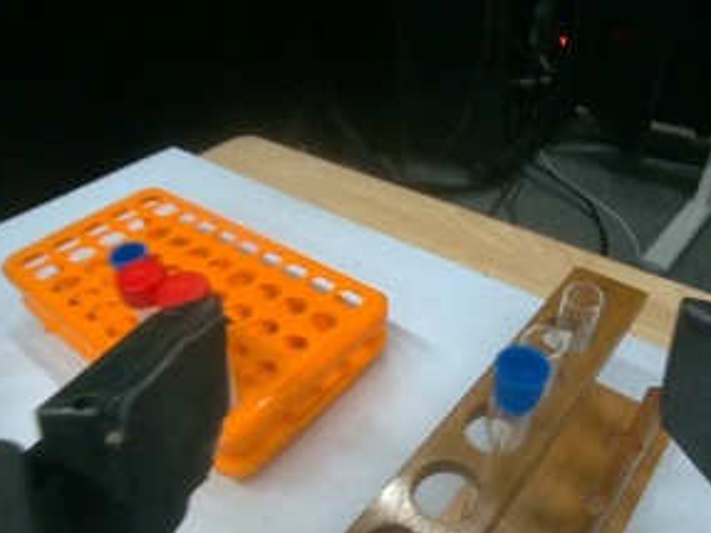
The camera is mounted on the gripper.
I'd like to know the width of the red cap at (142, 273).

0.8 inches

